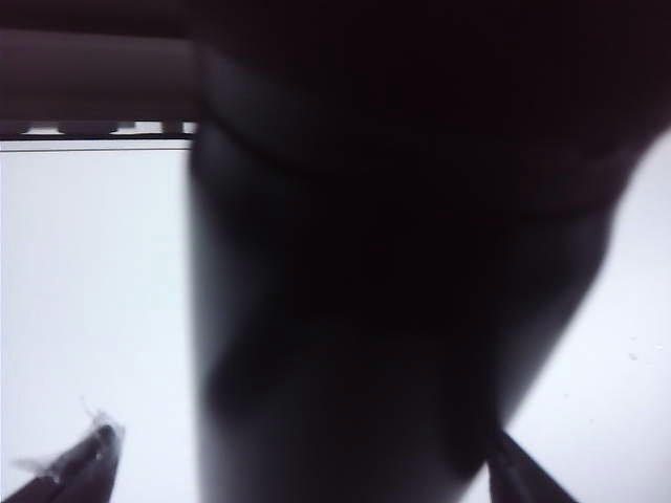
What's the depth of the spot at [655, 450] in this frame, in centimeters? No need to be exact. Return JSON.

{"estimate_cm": 24}

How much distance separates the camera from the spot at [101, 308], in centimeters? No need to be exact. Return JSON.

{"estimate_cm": 25}

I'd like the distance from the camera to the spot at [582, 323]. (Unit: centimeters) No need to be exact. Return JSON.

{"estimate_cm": 31}

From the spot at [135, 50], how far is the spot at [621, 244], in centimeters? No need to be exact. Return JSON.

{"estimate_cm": 46}

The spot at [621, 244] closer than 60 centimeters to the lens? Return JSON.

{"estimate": true}

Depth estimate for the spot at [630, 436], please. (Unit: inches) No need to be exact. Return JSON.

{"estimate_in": 10}

